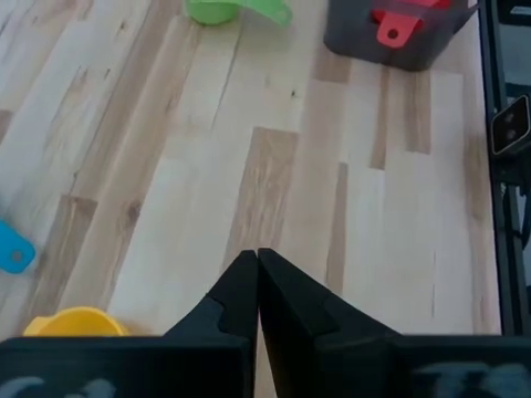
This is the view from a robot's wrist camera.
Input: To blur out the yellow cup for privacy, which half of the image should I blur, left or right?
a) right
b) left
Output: b) left
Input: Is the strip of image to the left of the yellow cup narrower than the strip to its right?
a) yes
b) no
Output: a) yes
